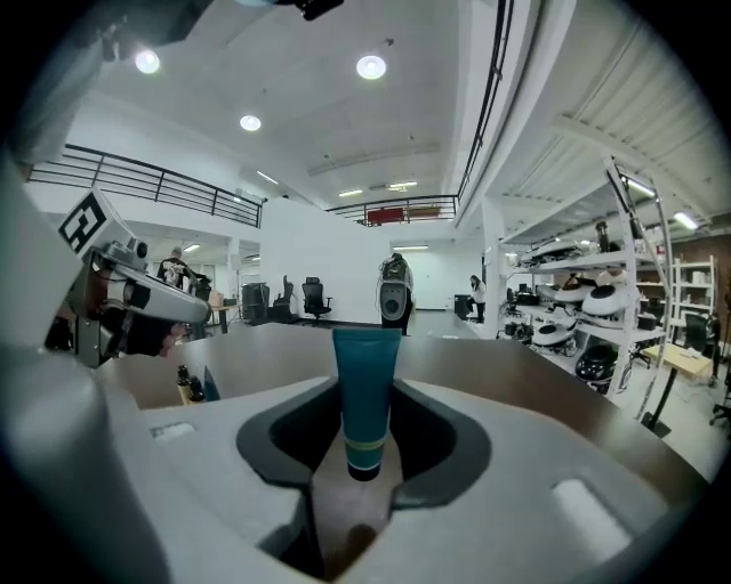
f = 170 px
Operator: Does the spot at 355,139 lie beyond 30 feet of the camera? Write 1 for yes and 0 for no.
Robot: 0
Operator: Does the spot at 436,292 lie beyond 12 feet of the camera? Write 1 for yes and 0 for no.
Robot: 1
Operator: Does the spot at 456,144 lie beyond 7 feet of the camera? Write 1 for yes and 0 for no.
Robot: 1
